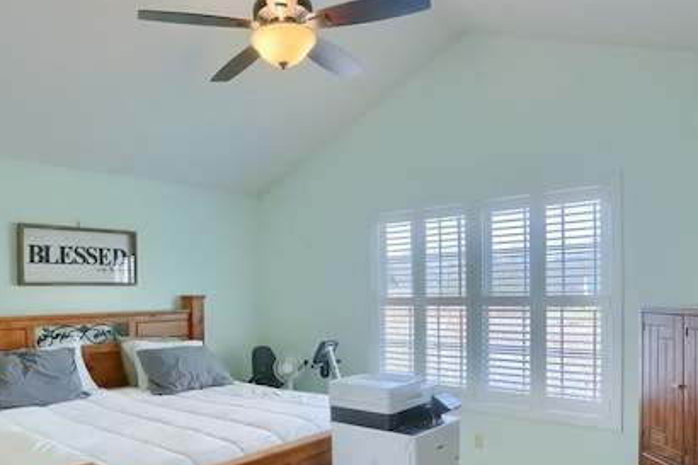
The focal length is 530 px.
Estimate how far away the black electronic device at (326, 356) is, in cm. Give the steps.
Opposite edges: (324, 340), (324, 378)
Physical span ≈ 31.1 cm
Span in the image = 378 − 340 = 38 px
Depth = focal length × physical span ÷ span in the image = 530 × 31.1 ÷ 38 = 433.8 cm
